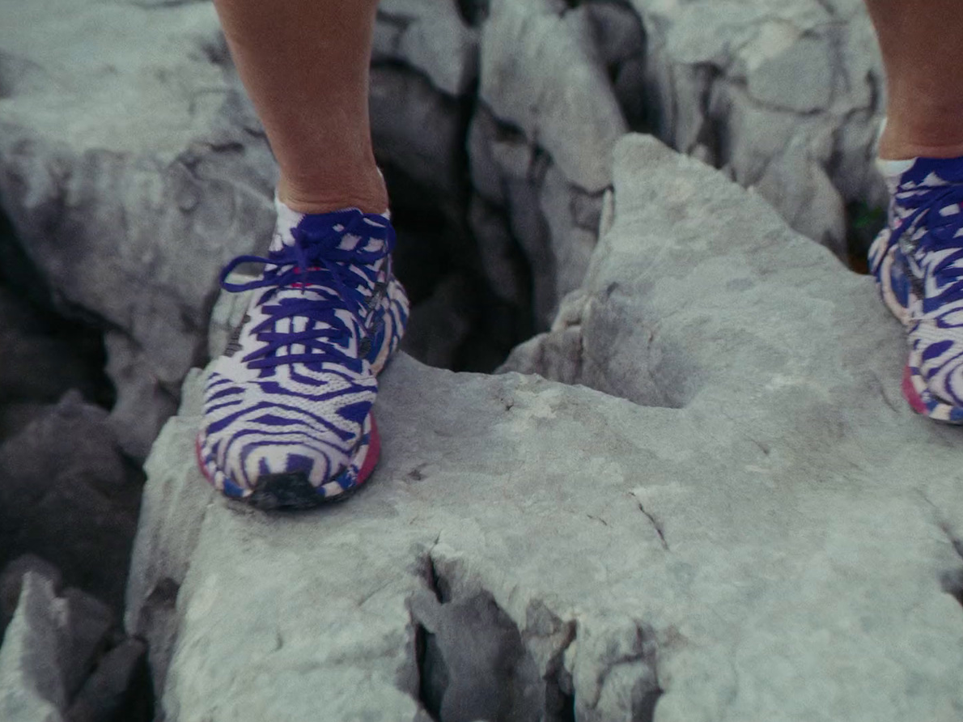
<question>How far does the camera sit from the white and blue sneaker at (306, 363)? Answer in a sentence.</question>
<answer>The depth is 83.3 centimeters.</answer>
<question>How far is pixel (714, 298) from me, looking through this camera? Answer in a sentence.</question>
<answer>It's 96.8 centimeters away.</answer>
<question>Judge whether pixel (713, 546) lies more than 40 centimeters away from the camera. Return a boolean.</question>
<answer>True</answer>
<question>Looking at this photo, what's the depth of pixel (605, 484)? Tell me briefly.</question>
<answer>81.2 centimeters or so.</answer>
